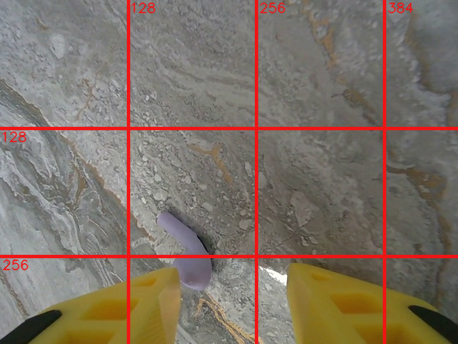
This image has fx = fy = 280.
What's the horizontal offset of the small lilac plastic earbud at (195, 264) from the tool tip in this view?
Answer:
1.4 cm to the left
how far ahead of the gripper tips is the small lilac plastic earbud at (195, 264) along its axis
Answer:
1.0 cm
